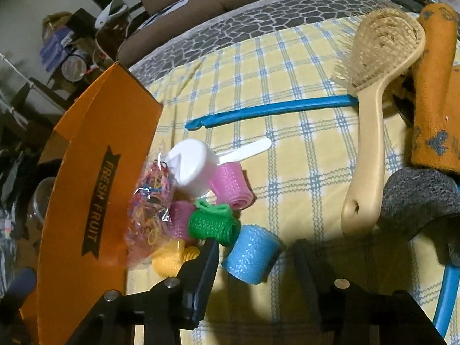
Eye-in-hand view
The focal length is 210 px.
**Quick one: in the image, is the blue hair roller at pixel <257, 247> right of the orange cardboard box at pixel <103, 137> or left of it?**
Right.

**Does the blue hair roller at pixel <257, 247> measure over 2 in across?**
No.

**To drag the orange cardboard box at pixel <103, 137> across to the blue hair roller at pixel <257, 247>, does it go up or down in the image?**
Down.

